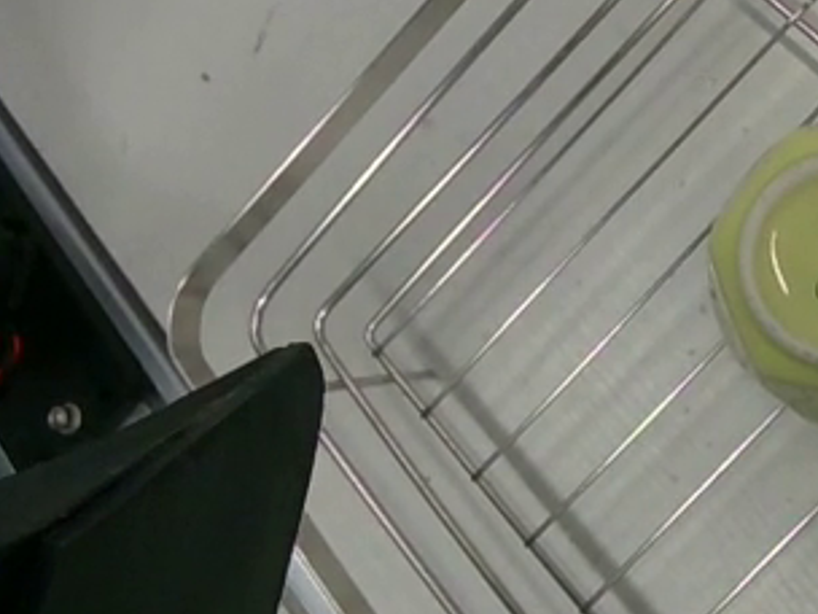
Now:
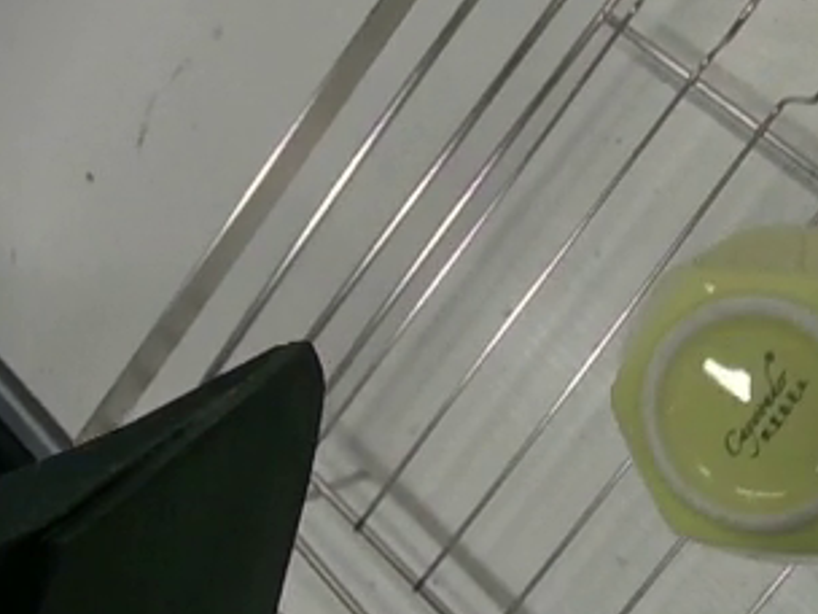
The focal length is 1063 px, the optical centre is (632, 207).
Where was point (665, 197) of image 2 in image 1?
[752, 135]
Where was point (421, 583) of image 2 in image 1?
[478, 473]
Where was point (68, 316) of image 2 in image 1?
[167, 204]
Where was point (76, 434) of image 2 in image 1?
[162, 315]
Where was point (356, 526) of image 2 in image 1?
[423, 414]
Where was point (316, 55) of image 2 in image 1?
out of view
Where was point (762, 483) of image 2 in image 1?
out of view
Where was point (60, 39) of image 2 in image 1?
out of view
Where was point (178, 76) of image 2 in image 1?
out of view
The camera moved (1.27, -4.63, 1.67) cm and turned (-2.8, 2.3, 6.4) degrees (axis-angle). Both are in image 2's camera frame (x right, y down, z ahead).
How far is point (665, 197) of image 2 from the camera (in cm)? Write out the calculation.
Same point in image 1: (752, 135)
Lens distortion: small
Without the rotation = (752, 135) rotated by (2.8, -2.3, -6.4) degrees = (698, 72)
Shift in y = 72 - 197 = -125 px
Pixels from centre = 72 - 207 = -135 px
Depth = (focal length · move down - pixels from centre · move ahead) / shift = (1063 · (-4.63) - (-135) · 1.67) / (-125) = (-4921.69 - (-225.45)) / (-125) = -4696.24 / (-125) = 37.6 cm
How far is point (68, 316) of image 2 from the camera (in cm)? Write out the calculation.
Same point in image 1: (167, 204)
Lens distortion: small
Without the rotation = (167, 204) rotated by (2.8, -2.3, -6.4) degrees = (115, 207)
Shift in y = 207 - 316 = -109 px
Pixels from centre = 207 - 207 = 0 px
Depth = (focal length · move down - pixels from centre · move ahead) / shift = (1063 · (-4.63) - 0 · 1.67) / (-109) = (-4921.69 - 0) / (-109) = -4921.69 / (-109) = 45.2 cm
